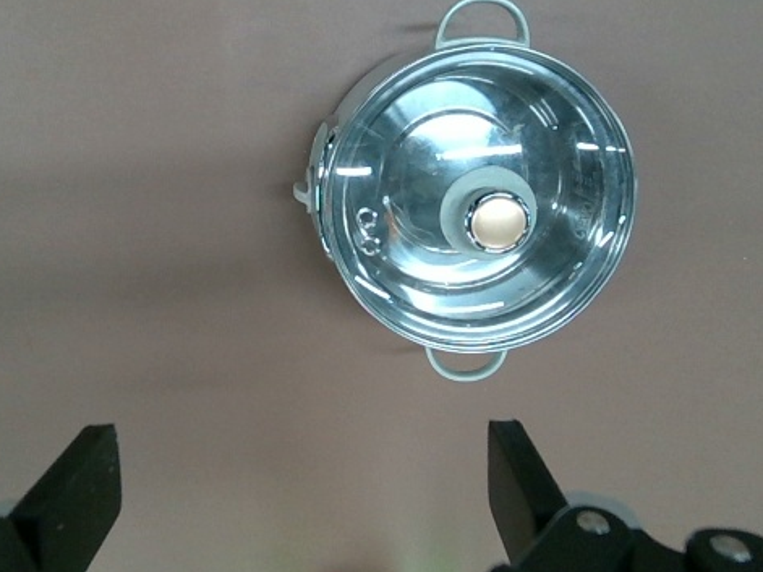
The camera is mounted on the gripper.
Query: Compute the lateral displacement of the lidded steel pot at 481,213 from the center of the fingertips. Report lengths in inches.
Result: 4.2 inches right
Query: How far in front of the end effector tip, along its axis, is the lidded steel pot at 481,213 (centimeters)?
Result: 27.4 centimeters
